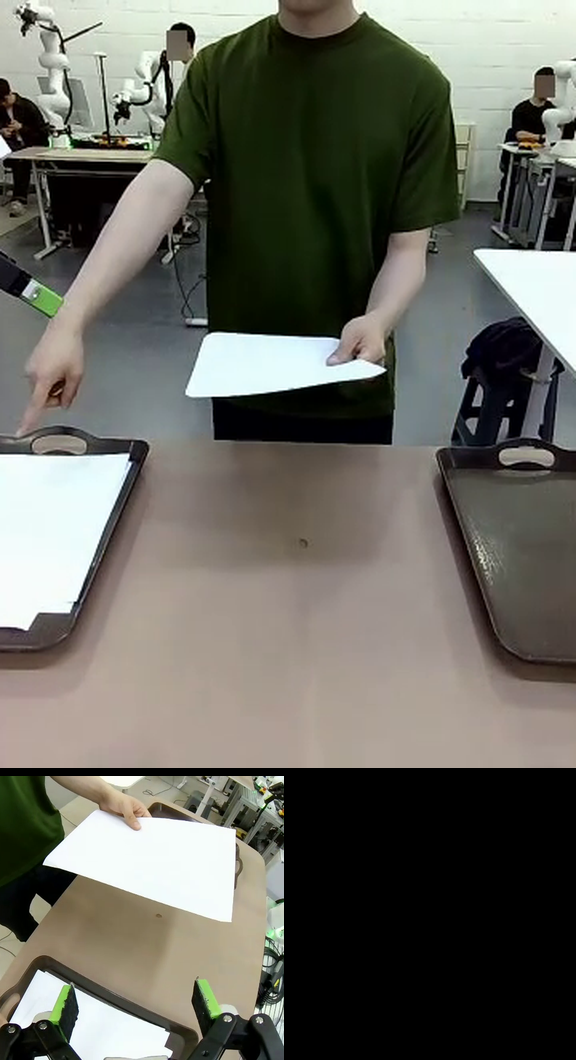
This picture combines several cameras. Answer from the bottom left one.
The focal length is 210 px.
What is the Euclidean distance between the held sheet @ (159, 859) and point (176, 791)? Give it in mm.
I'd say 2753 mm.

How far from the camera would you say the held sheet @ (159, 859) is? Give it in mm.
Estimated at 334 mm.

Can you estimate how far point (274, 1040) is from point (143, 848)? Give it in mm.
Straight line: 333 mm.

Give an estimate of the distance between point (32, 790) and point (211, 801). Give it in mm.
Straight line: 1996 mm.

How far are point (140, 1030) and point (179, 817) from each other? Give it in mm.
Just about 764 mm.

